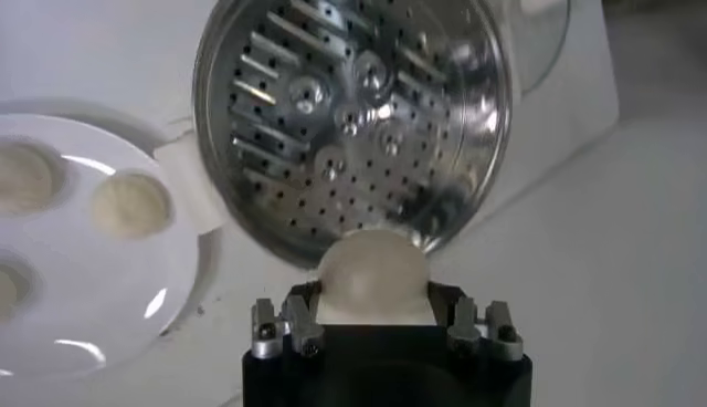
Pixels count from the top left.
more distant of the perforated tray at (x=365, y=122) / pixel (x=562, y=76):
pixel (x=562, y=76)
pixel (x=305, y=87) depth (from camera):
36.0 cm
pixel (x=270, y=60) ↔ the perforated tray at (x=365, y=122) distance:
11.3 cm
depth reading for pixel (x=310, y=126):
37.1 cm
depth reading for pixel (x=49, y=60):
39.9 cm
